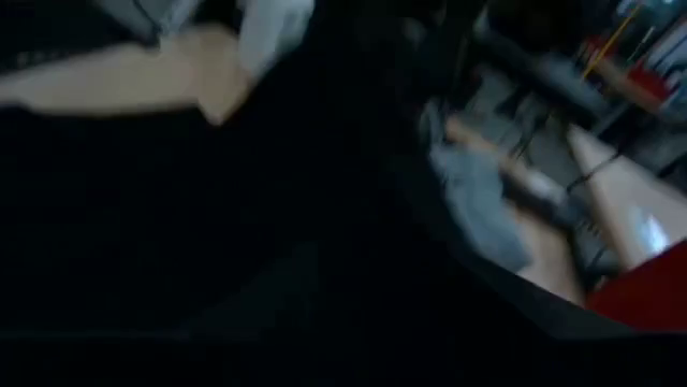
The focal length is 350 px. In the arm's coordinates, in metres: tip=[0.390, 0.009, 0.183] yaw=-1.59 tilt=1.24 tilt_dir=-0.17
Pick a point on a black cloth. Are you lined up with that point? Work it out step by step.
Black cloth: pixel (183, 272)
Spot straight below the gripper: below the picture
Error right in the picture: about -0.067 m
Error up in the picture: about 0.091 m
Picture right, in the arm's axes = (cos(yaw), sin(yaw)) = (cos(-1.59), sin(-1.59)) = (-0.019, -1.000)
Picture up, in the arm's axes = (-sin(yaw), cos(yaw)) = (1.000, -0.019)
Move = error right * picture right + error up * picture up = -0.067 * (-0.019, -1.000) + 0.091 * (1.000, -0.019) = (0.092, 0.065) m
New position = tip + move = (0.390, 0.009) + (0.092, 0.065) = (0.482, 0.074) m
Length of the move = sqrt(0.092^2 + 0.065^2) = 0.113 m
Lined up (within 0.02 m)? 0.113 >= 0.02, so no
